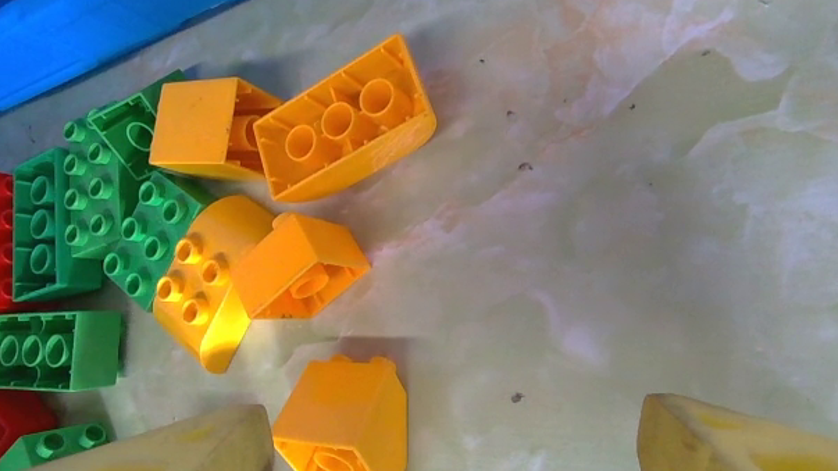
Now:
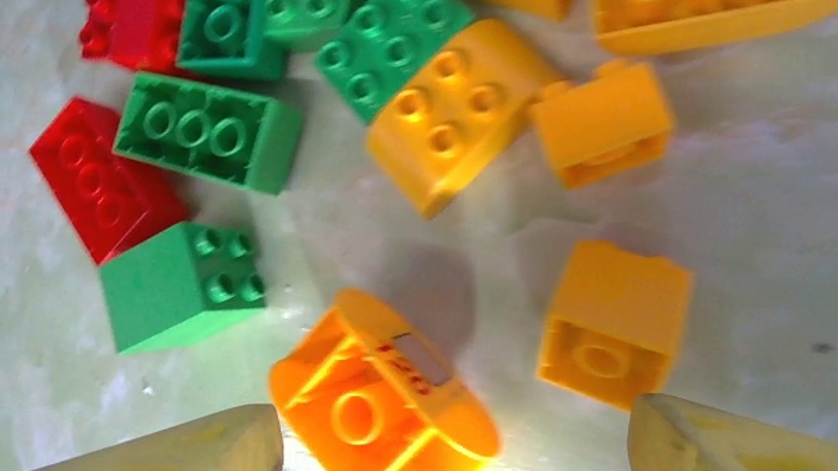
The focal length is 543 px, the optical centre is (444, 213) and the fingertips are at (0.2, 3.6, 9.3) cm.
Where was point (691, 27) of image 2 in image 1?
[337, 169]
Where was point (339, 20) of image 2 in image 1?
[118, 232]
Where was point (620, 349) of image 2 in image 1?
[333, 452]
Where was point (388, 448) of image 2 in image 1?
out of view
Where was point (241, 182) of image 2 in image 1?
[67, 387]
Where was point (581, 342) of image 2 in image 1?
[310, 453]
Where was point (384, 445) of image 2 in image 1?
out of view
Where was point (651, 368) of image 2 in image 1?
[358, 463]
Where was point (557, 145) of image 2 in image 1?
[248, 297]
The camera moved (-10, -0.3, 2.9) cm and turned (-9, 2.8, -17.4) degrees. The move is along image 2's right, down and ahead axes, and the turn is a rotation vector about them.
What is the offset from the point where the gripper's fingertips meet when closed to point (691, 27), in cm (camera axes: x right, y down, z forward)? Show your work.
In image 1: (337, 169)
Lens distortion: small
With the camera's turn undone = (337, 169) rotated by (9, -2.8, 17.4) degrees = (338, 46)
Parallax in x = 338 - 691 = -353 px
Pixels from centre = 338 - 444 = -106 px
Depth = (focal length · move right - pixels from centre · move ahead) / parallax = (543 · (-10) - (-106) · 2.9) / (-353) = (-5430 - (-307.4)) / (-353) = -5122.6 / (-353) = 14.5 cm
Right of the camera = (x - centre x) · depth / focal length = (691 - 444) · 14.5 / 543 = 6.6 cm
Down from the camera = (y - centre y) · depth / focal length = (27 - 213) · 14.5 / 543 = -5.0 cm
From the fingertips = (right, down, depth) - fingertips = (6.6, -5.0, 14.5) - (0.2, 3.6, 9.3) = (6.4, -8.6, 5.2) cm
If I closed now, would that point be between the fingertips? no
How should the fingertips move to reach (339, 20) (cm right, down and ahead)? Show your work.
In image 1: (118, 232)
Lens distortion: small
With the camera's turn undone = (118, 232) rotated by (9, -2.8, 17.4) degrees = (97, 39)
Parallax in x = 97 - 339 = -242 px
Pixels from centre = 97 - 444 = -347 px
Depth = (focal length · move right - pixels from centre · move ahead) / parallax = (543 · (-10) - (-347) · 2.9) / (-242) = (-5430 - (-1006.3)) / (-242) = -4423.7 / (-242) = 18.3 cm
Right of the camera = (x - centre x) · depth / focal length = (339 - 444) · 18.3 / 543 = -3.5 cm
Down from the camera = (y - centre y) · depth / focal length = (20 - 213) · 18.3 / 543 = -6.5 cm
From the fingertips = (right, down, depth) - fingertips = (-3.5, -6.5, 18.3) - (0.2, 3.6, 9.3) = (-3.7, -10.1, 9.0) cm
If I closed now, would that point be between the fingertips? no
